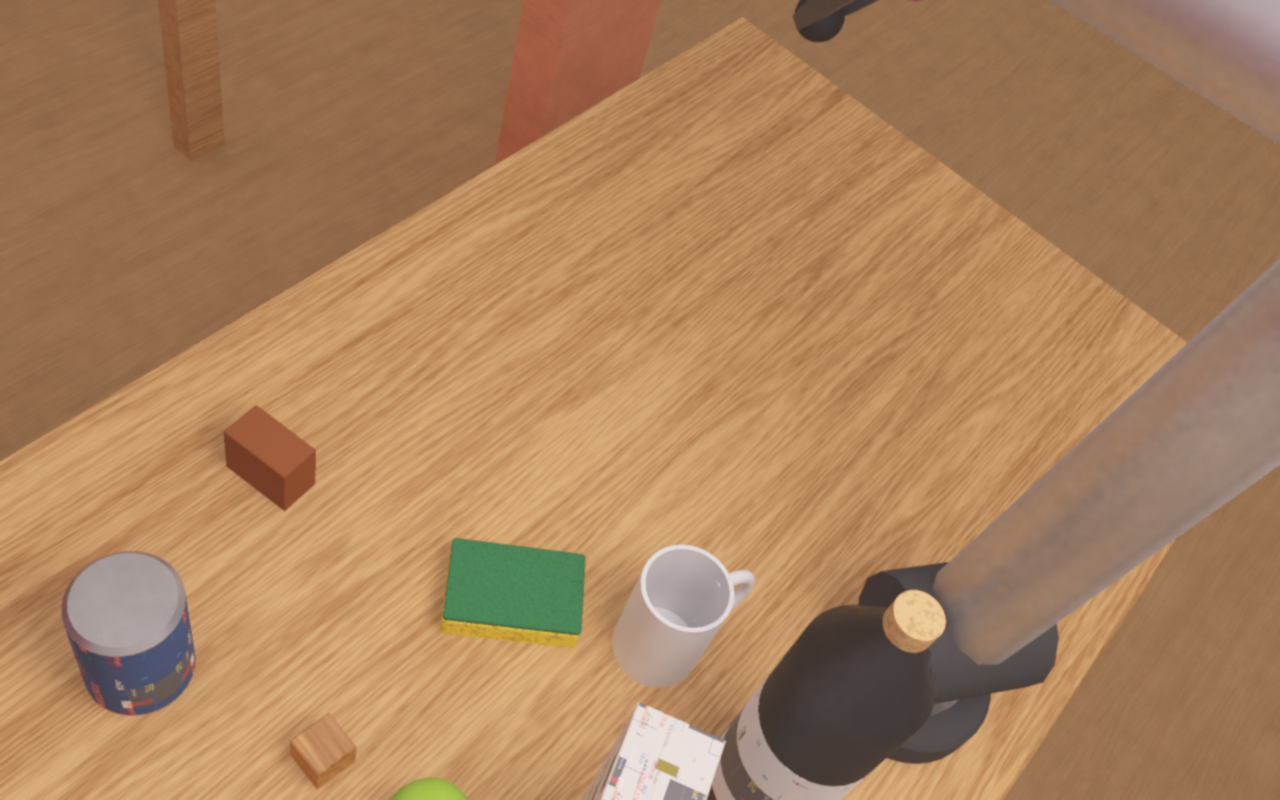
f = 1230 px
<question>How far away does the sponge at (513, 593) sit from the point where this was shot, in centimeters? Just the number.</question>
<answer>93.9</answer>
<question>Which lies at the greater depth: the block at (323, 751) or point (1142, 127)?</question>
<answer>point (1142, 127)</answer>
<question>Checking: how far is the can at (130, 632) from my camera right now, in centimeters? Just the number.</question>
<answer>77.7</answer>
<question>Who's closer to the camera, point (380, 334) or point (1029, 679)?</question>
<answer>point (1029, 679)</answer>
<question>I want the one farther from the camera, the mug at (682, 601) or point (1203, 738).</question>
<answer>point (1203, 738)</answer>
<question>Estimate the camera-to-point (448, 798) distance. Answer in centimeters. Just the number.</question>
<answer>81.7</answer>
